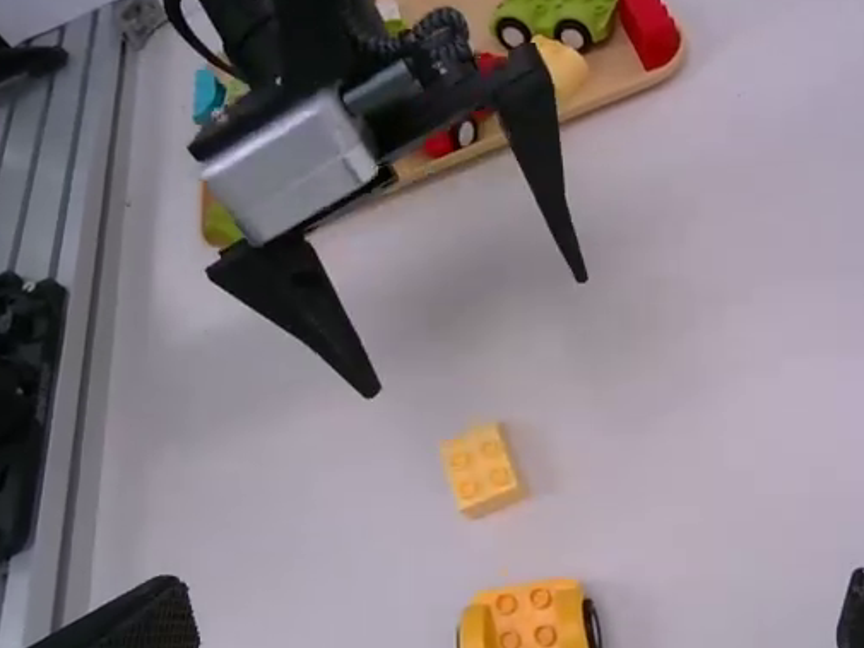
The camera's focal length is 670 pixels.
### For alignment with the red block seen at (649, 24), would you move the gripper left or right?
right

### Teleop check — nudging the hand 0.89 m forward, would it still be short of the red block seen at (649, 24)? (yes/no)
no

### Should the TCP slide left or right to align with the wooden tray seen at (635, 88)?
right

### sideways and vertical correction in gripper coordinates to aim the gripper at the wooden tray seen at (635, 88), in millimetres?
right 83 mm, up 44 mm

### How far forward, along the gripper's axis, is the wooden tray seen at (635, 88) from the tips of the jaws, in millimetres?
423 mm

